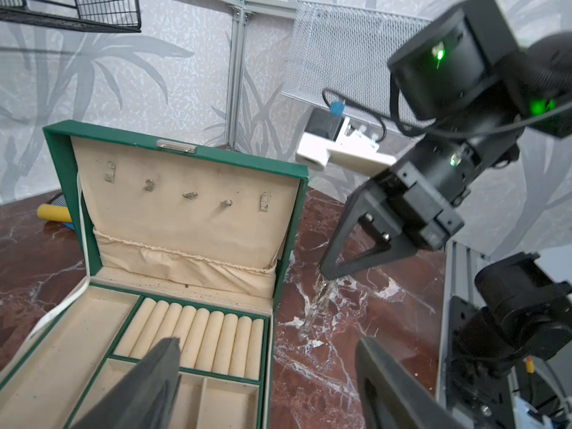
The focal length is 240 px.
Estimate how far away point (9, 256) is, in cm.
35.1
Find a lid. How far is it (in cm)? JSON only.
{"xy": [191, 213], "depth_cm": 28.7}
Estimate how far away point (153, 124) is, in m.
0.65
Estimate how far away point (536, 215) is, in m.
0.50
